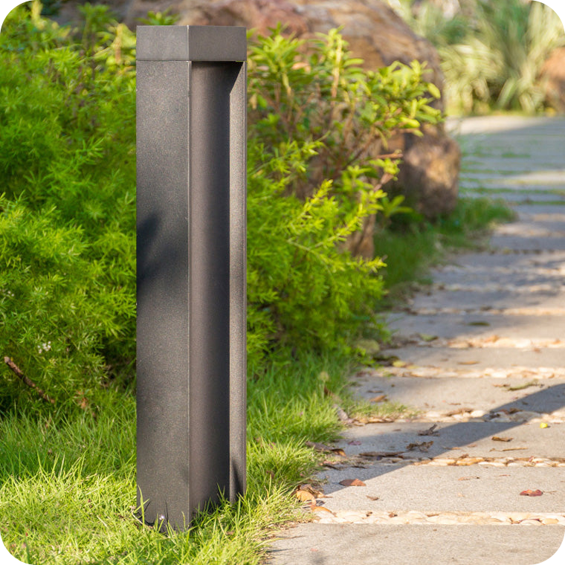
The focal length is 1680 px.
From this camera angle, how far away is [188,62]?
4.36 m

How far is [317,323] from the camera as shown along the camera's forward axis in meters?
7.99

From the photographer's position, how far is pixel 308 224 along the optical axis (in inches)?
293

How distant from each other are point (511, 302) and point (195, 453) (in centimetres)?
597

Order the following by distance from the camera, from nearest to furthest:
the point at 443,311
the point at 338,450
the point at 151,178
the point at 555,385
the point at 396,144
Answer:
the point at 151,178
the point at 338,450
the point at 555,385
the point at 443,311
the point at 396,144

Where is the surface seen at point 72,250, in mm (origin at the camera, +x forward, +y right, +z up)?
(5926, -743, 114)

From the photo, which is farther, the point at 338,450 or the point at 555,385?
the point at 555,385

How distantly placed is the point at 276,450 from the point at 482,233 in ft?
28.7

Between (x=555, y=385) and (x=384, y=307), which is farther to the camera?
(x=384, y=307)

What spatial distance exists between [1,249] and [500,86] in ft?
92.6

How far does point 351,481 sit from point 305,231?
2.02 metres

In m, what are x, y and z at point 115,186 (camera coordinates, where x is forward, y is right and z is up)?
(6.69, -0.67, 0.38)

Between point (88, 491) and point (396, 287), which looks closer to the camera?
point (88, 491)

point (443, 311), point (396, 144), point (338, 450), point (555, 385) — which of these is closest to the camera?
point (338, 450)

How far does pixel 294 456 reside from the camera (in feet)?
18.9

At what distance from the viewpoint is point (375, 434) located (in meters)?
6.59

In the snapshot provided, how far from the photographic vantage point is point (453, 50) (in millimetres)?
32844

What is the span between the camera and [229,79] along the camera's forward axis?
4723 mm

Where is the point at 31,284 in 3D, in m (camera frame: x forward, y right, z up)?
(5.99, -0.90, -0.01)

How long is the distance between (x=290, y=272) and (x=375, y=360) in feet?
3.21

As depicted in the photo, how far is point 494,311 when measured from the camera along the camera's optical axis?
10102 millimetres

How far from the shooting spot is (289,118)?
860cm

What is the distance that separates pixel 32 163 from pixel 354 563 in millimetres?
2726
